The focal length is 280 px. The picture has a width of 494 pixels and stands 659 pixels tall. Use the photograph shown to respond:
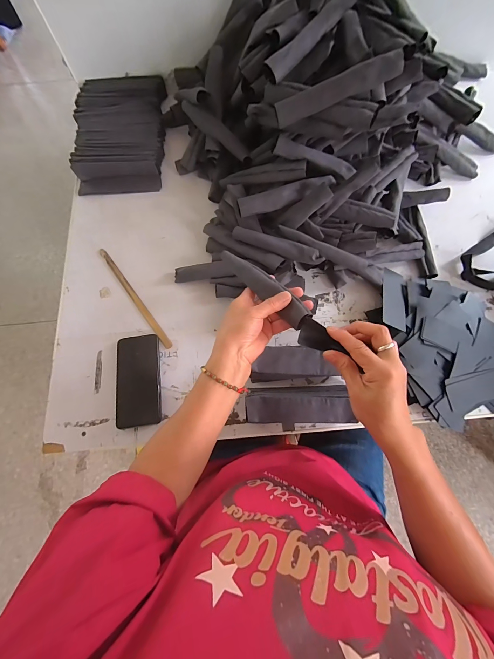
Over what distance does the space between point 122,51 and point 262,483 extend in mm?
959

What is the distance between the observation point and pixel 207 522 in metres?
0.271

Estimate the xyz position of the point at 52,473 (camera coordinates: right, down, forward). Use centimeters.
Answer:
(-83.5, 62.0, 119.2)

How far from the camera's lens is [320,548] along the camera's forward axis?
245 mm

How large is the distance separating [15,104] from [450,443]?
10.418ft

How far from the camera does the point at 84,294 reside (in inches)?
22.46

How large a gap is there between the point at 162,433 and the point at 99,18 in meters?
0.880

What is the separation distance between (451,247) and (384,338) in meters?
0.445

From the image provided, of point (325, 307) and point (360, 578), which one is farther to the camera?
point (325, 307)

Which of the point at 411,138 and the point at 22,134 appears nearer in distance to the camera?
the point at 411,138

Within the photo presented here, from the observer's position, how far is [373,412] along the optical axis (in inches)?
12.43

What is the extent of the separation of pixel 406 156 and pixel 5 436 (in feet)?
5.743

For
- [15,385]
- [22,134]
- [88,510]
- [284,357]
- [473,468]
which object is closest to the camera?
[88,510]

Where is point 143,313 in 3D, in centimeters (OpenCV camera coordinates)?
(-20.9, -3.1, 55.8)

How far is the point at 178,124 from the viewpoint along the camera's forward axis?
0.677m

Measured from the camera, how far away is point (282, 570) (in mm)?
222

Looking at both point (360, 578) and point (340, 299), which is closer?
point (360, 578)

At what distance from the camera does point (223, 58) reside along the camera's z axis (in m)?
0.562

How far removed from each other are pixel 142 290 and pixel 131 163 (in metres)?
0.301

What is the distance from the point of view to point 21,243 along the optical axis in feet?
5.025

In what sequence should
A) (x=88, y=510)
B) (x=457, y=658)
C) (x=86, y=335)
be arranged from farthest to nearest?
(x=86, y=335) → (x=88, y=510) → (x=457, y=658)

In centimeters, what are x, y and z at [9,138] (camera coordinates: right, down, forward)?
(-148.8, -119.8, 173.7)

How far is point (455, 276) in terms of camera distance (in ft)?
1.903
